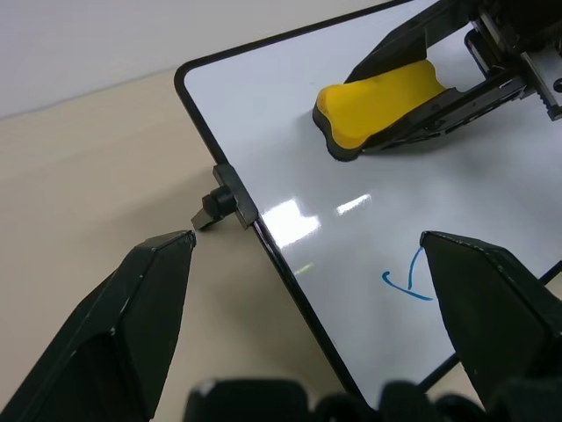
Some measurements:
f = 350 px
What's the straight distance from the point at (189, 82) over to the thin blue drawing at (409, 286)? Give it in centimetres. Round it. 15
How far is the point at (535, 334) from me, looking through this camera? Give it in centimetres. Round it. 6
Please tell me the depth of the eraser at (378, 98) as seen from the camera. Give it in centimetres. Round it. 18
